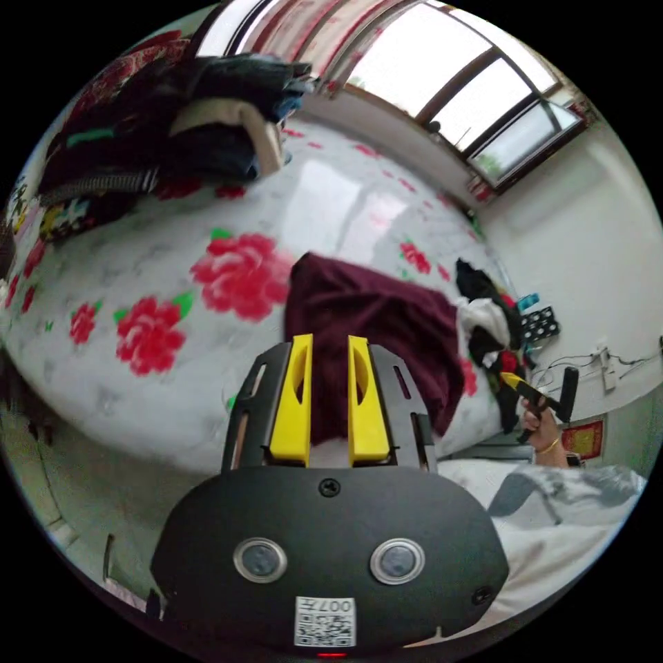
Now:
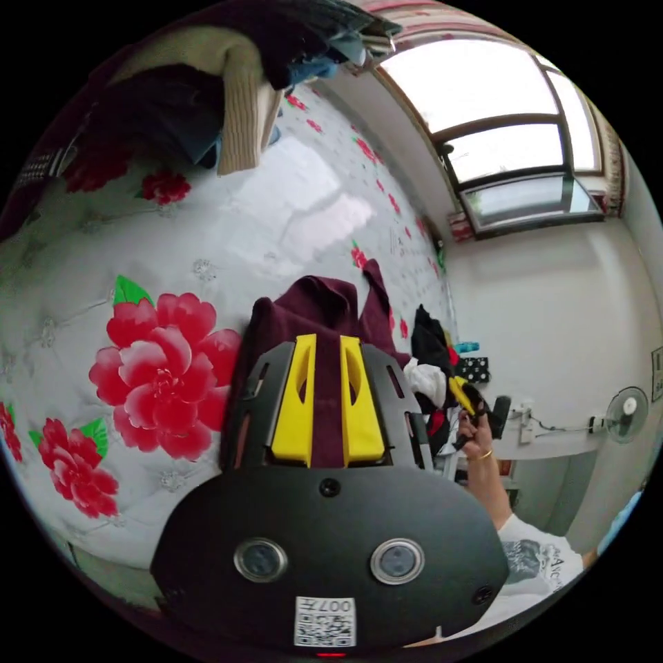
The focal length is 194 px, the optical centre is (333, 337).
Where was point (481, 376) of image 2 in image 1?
[550, 328]
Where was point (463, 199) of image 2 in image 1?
[472, 164]
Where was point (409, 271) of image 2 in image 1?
[438, 233]
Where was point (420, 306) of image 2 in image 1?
[459, 258]
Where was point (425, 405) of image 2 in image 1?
[485, 341]
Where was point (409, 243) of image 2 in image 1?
[431, 212]
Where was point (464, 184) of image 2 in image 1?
[467, 151]
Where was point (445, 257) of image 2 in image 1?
[481, 224]
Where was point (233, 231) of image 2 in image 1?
[280, 207]
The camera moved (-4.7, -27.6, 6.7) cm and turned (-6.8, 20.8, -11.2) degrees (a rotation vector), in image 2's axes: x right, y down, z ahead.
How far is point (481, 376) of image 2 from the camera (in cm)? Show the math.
In image 1: (550, 328)
Lens distortion: too large to triangulate
Depth ≈ 143.5 cm
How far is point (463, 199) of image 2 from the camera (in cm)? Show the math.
In image 1: (472, 164)
Lens distortion: too large to triangulate
Depth ≈ 147.3 cm
